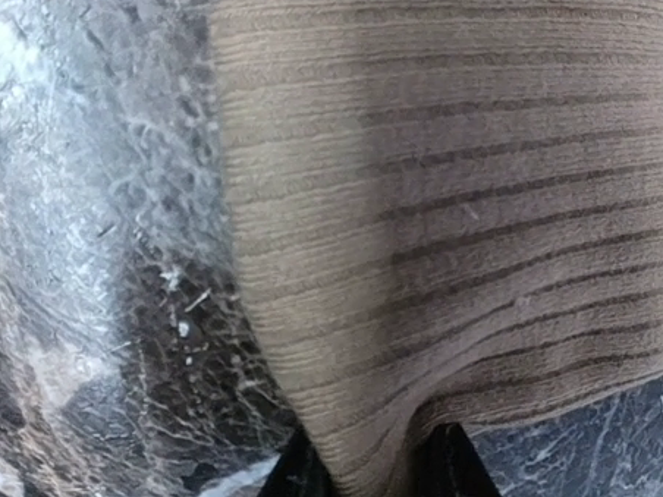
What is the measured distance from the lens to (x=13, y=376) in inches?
2.96

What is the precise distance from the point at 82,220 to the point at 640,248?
96 millimetres

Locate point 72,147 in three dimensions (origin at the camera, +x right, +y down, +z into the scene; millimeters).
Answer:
(-38, -15, 66)

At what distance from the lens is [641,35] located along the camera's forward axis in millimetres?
70

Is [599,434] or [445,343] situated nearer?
[445,343]

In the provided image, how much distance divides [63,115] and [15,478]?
0.240ft

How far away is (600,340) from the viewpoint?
0.088 metres

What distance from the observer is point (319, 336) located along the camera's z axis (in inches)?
2.92

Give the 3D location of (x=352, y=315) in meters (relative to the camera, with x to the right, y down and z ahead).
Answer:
(0.003, 0.010, 0.075)

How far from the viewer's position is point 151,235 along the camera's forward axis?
7.2cm

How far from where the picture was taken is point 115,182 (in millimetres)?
68

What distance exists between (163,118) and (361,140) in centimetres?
2.8

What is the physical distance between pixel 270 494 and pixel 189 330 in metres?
0.031

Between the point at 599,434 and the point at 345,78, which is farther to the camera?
the point at 599,434

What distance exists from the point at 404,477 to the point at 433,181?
53mm

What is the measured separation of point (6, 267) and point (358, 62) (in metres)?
0.062

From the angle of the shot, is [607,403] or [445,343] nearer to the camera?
[445,343]

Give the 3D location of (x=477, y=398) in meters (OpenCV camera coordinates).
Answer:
(0.027, 0.028, 0.088)

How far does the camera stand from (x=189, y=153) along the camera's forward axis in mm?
69

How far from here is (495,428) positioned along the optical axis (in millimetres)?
96

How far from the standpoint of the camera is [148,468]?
0.086 metres
